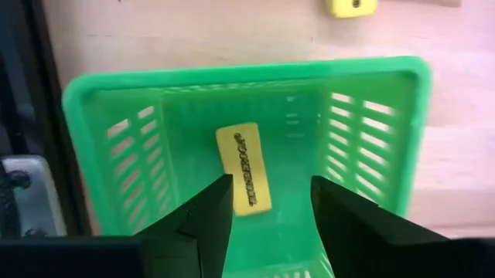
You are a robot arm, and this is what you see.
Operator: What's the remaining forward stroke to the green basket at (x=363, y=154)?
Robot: roughly 0.3 inches
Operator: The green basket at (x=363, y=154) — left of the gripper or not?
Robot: no
